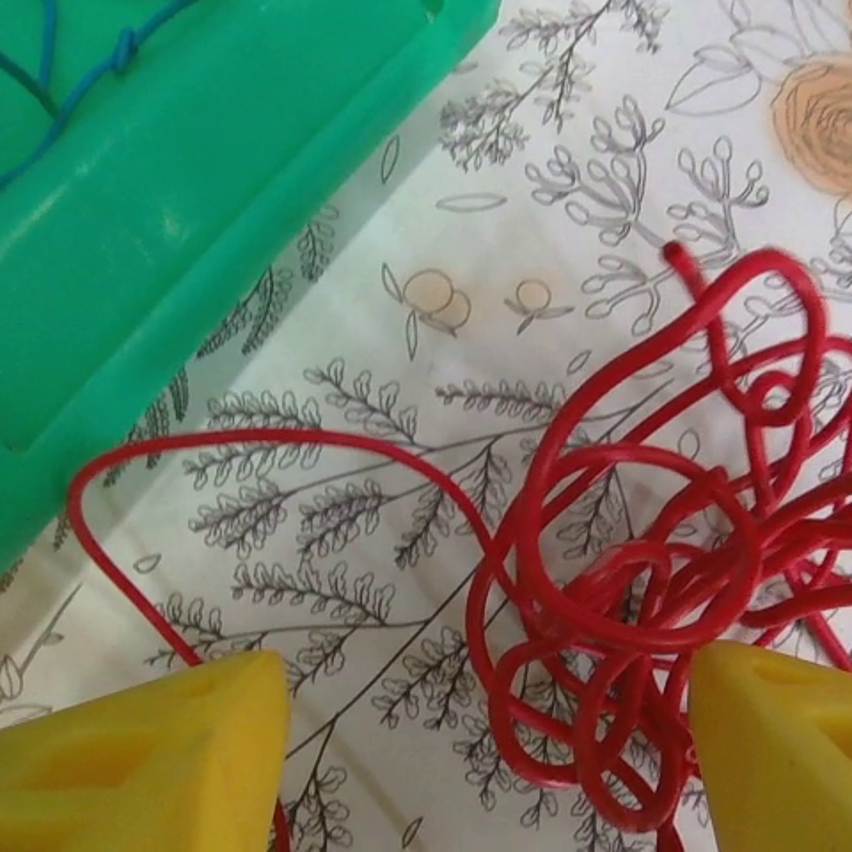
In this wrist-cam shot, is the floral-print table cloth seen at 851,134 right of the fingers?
yes

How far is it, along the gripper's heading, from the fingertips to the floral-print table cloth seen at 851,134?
about 102 mm

